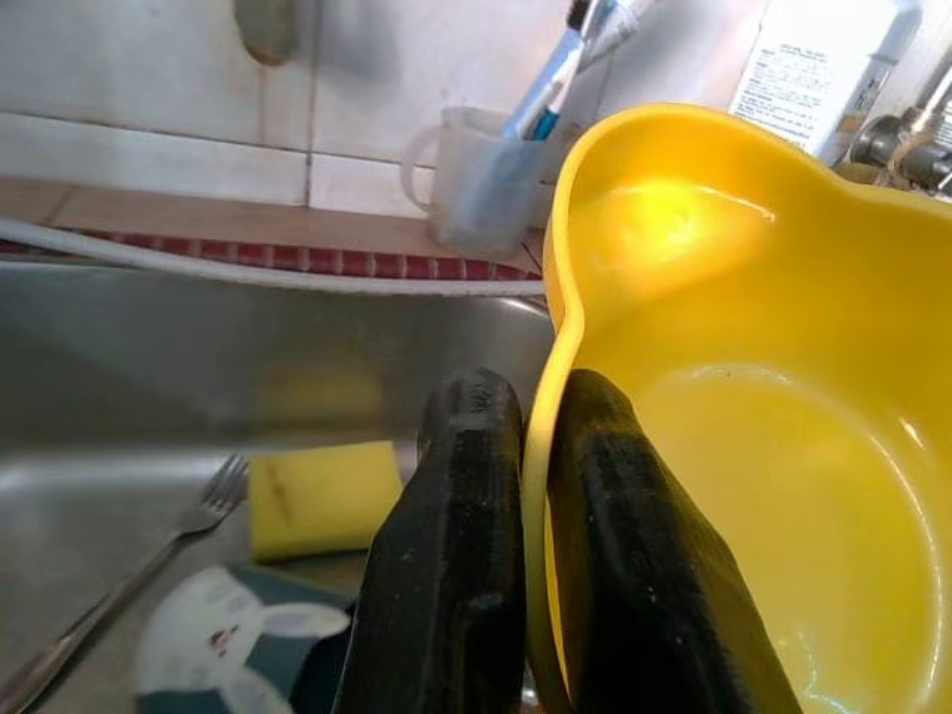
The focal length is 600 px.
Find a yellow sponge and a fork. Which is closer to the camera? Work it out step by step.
Yellow sponge: pixel (323, 502), depth: about 36.6 cm
Fork: pixel (118, 589), depth: about 32.2 cm
Depths: 32.2 < 36.6
Closer to the camera: fork
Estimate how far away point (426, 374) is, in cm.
39.8
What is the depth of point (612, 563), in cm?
6.1
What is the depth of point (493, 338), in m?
0.39
